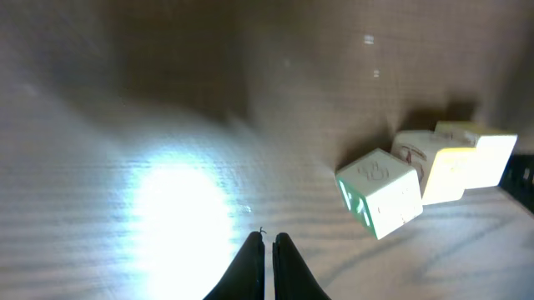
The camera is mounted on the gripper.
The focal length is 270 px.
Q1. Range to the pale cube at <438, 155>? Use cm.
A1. 13.3 cm

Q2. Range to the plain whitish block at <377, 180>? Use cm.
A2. 13.6 cm

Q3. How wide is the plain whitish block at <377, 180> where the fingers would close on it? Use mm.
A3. 40 mm

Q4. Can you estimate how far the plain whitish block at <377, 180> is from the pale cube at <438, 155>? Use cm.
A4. 3.2 cm

